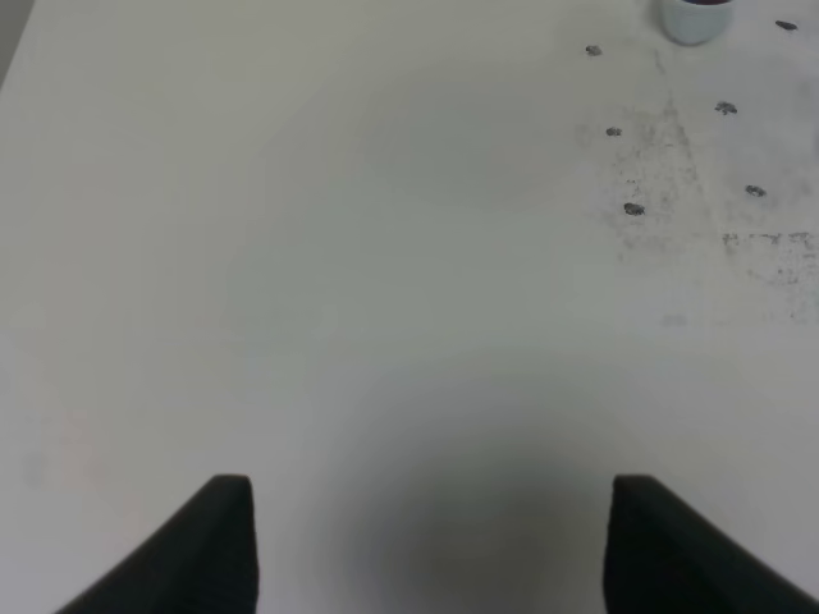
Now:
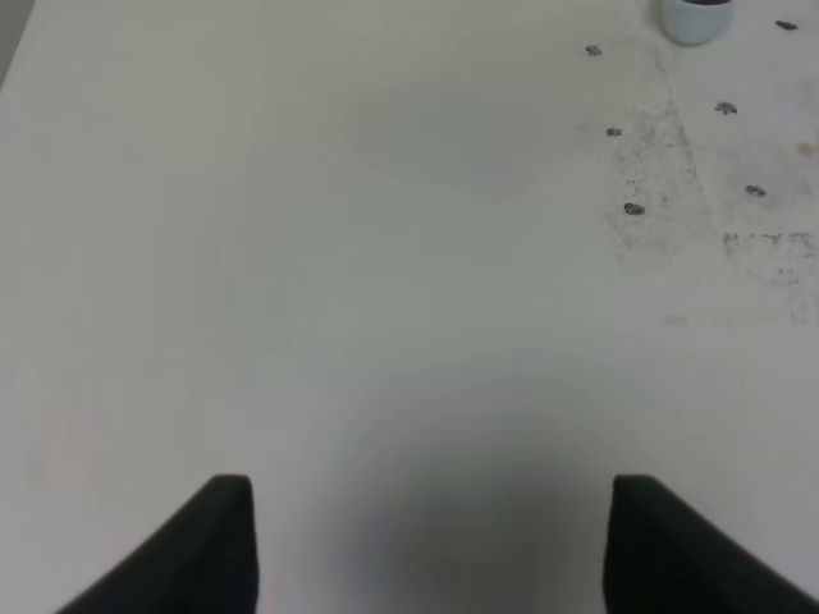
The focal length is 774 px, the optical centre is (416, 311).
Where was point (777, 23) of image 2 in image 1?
[777, 23]
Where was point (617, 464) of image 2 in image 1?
[616, 464]
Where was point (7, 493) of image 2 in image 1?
[7, 493]
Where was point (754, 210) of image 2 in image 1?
[754, 210]
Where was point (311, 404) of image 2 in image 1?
[311, 405]
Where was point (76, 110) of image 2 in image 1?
[76, 111]
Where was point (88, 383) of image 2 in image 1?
[89, 383]
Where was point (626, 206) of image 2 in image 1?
[626, 206]
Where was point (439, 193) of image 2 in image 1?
[439, 194]
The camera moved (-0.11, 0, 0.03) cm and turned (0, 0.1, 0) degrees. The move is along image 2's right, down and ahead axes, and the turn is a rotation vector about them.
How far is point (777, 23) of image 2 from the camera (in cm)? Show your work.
In image 1: (777, 23)
Lens distortion: small
Corrected for the turn = (777, 23) rotated by (0, -0.1, 0) degrees = (775, 23)
Shift in x = 775 - 777 = -2 px, too small to triangulate
Estimated depth ≈ 54.3 cm
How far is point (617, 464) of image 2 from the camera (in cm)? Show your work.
In image 1: (616, 464)
Lens distortion: small
Corrected for the turn = (616, 464) rotated by (0, -0.1, 0) degrees = (615, 464)
Shift in x = 615 - 617 = -2 px, too small to triangulate
Estimated depth ≈ 37.1 cm
